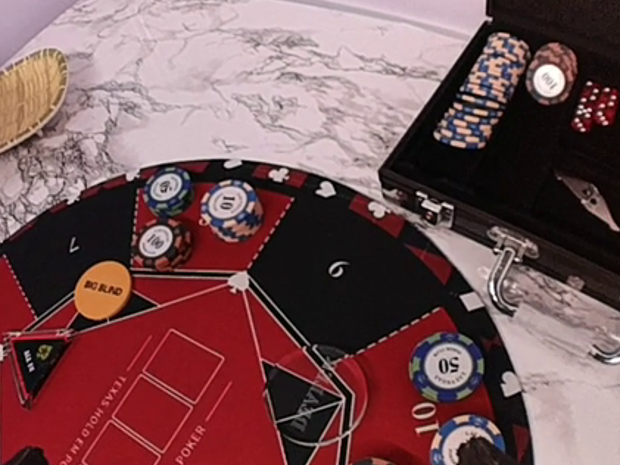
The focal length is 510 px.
Operator: What's the depth to pixel [567, 461]?
Robot: 0.245 m
Operator: Depth of pixel [314, 59] from the viewer?
Robot: 0.469 m
Operator: Tell me which of pixel [237, 134] and pixel [363, 225] is more distant from the lens.
Robot: pixel [237, 134]
Operator: Depth to pixel [214, 384], please.
Robot: 0.304 m
Operator: Find which of pixel [402, 199] and pixel [168, 446] lies farther from the camera.
Robot: pixel [402, 199]
